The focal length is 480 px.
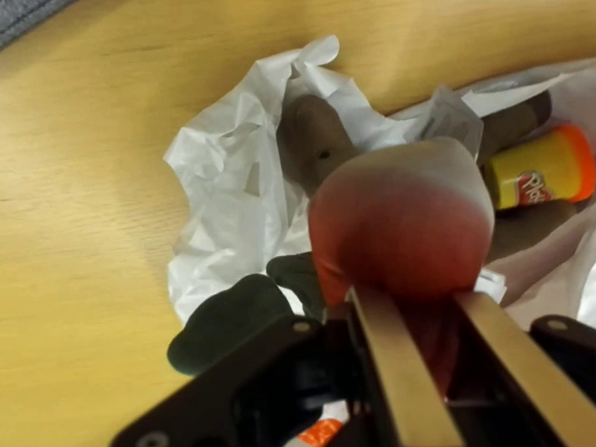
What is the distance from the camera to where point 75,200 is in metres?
0.368

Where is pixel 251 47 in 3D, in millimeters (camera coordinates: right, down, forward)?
(-29, -112, 305)

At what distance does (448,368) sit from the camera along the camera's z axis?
135 mm

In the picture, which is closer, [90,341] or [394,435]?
[394,435]

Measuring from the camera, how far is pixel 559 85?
31.4 cm

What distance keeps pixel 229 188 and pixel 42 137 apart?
0.461 ft

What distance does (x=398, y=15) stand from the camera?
297mm

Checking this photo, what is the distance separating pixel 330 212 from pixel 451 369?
5.6 cm

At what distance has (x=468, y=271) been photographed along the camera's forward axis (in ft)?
0.425

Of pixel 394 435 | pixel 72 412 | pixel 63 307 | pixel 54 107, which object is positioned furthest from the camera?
pixel 72 412

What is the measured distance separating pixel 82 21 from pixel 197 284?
0.178m

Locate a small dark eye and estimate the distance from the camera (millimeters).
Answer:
(324,154), 300 millimeters

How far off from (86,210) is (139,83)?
11.8 cm

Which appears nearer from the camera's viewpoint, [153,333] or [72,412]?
[153,333]

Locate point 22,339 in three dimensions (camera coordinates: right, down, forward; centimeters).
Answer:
(-26.3, 11.2, 46.1)

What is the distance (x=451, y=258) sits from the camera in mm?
127

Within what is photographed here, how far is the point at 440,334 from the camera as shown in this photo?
0.138m

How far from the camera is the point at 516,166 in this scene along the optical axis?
12.35 inches
